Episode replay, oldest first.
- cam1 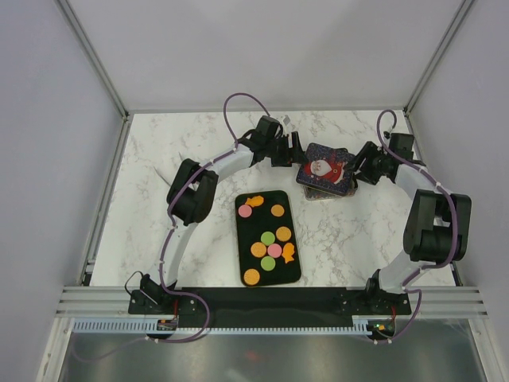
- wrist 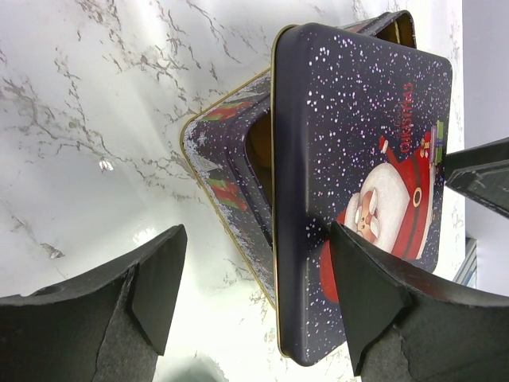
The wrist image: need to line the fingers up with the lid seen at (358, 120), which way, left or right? Right.
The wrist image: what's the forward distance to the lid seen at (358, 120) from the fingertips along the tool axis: 4.3 cm.
